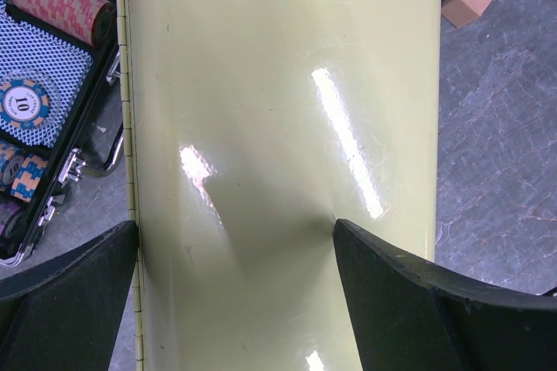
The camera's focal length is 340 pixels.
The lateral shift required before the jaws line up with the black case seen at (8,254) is 0.196 metres left.
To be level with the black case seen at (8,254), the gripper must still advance 0.056 metres.
